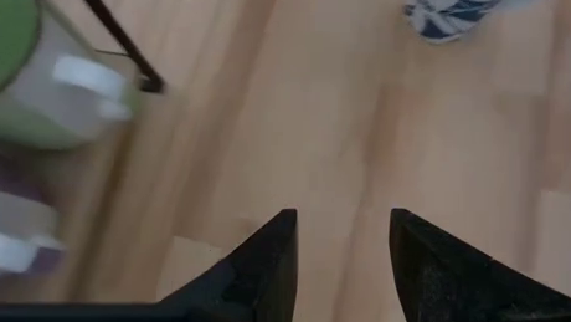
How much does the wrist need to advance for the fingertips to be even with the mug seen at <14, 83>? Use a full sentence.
Ignoring sideways offset, the mug seen at <14, 83> is ahead of the fingertips along the approach axis by 9.4 cm.
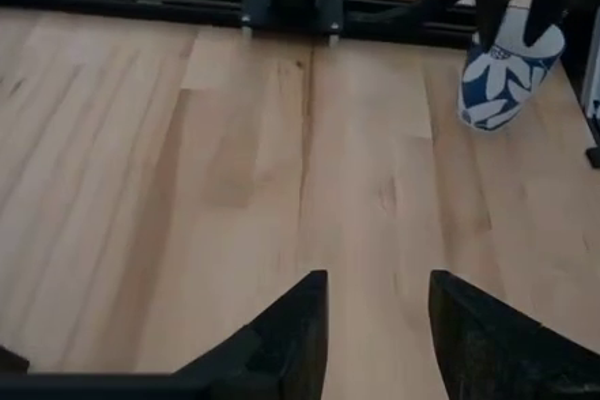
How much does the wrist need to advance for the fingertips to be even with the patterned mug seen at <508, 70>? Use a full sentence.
Ignoring sideways offset, the patterned mug seen at <508, 70> is ahead of the fingertips along the approach axis by 34.8 cm.
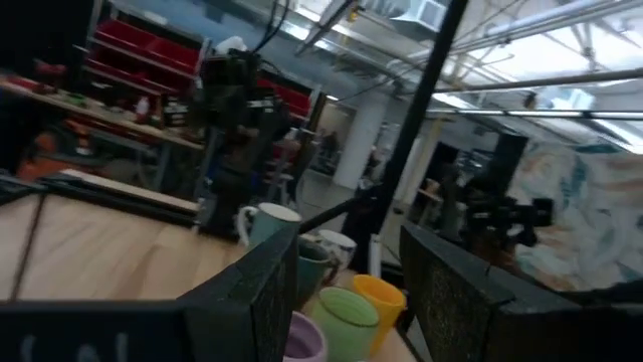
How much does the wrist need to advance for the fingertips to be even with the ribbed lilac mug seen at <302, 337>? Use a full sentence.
Ignoring sideways offset, the ribbed lilac mug seen at <302, 337> is ahead of the fingertips along the approach axis by 17.7 cm.
